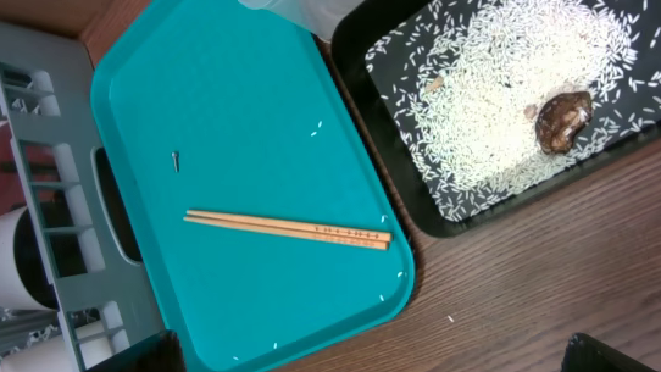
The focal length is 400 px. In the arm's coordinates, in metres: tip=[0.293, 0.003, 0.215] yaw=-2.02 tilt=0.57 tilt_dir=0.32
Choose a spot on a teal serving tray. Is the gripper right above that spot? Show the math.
Teal serving tray: pixel (216, 93)
Where the gripper would land: (494, 246)
Error right in the picture ≈ -0.283 m
Error up in the picture ≈ 0.145 m
Picture right, in the arm's axes = (cos(yaw), sin(yaw)) = (cos(-2.02), sin(-2.02)) = (-0.434, -0.901)
Picture up, in the arm's axes = (-sin(yaw), cos(yaw)) = (0.901, -0.434)
Move = error right × picture right + error up × picture up = -0.283 × (-0.434, -0.901) + 0.145 × (0.901, -0.434) = (0.253, 0.192) m
Target = tip + move = (0.293, 0.003) + (0.253, 0.192) = (0.546, 0.195) m
Distance to move = √(0.253² + 0.192²) = 0.318 m
Lined up (within 0.02 m)? 0.318 ≥ 0.02, so no
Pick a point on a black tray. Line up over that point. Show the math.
Black tray: pixel (365, 22)
Where the gripper would land: (494, 246)
Error right in the picture ≈ -0.096 m
Error up in the picture ≈ 0.174 m
Picture right, in the arm's axes = (cos(yaw), sin(yaw)) = (cos(-2.02), sin(-2.02)) = (-0.434, -0.901)
Picture up, in the arm's axes = (-sin(yaw), cos(yaw)) = (0.901, -0.434)
Move = error right × picture right + error up × picture up = -0.096 × (-0.434, -0.901) + 0.174 × (0.901, -0.434) = (0.198, 0.011) m
Target = tip + move = (0.293, 0.003) + (0.198, 0.011) = (0.491, 0.014) m
Distance to move = √(0.198² + 0.011²) = 0.198 m
Lined up to begin with (within 0.02 m)? 0.198 ≥ 0.02, so no
